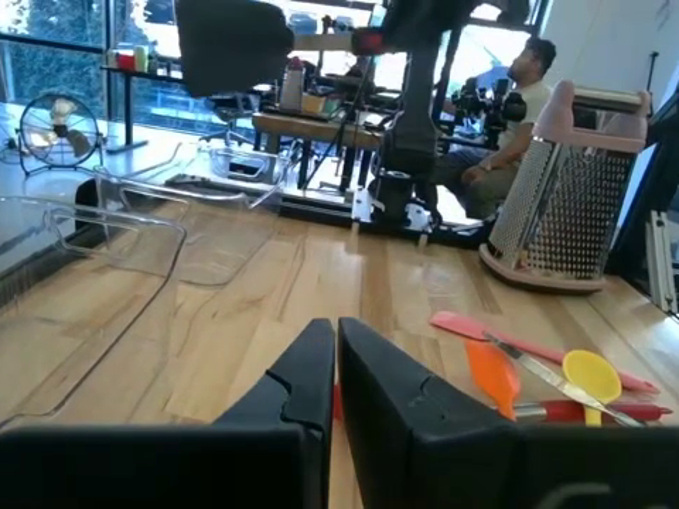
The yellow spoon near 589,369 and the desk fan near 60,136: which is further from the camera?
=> desk fan
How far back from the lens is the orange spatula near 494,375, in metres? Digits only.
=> 0.363
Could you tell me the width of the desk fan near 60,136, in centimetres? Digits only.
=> 65.9
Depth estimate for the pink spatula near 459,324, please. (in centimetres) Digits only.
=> 49.4
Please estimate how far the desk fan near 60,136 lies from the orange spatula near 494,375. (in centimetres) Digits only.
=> 427.5
